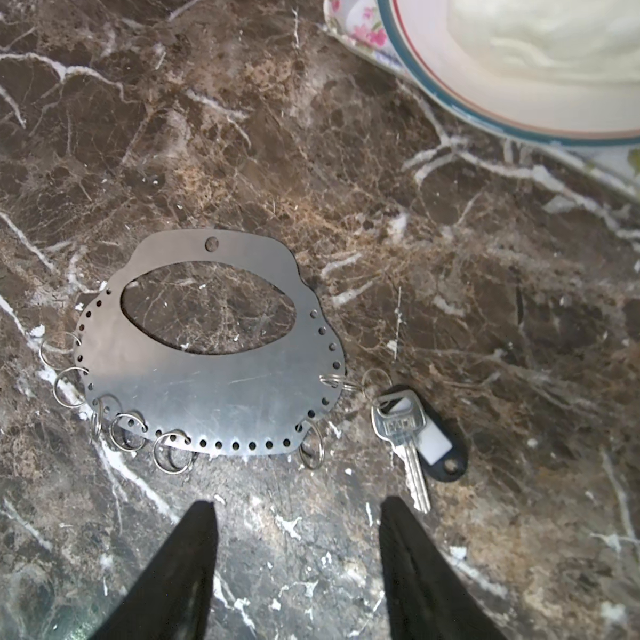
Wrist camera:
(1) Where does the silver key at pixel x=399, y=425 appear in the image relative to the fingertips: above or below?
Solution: Above.
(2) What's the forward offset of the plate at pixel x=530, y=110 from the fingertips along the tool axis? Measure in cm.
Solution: 11.5cm.
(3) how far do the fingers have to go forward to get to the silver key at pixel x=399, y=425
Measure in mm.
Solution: 72mm.
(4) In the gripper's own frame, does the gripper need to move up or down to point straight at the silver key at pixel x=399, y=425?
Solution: Down.
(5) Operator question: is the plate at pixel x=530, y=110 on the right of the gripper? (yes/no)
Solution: Yes.
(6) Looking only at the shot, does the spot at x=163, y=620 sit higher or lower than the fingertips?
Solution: Lower.
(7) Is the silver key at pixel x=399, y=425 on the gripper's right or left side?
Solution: Right.
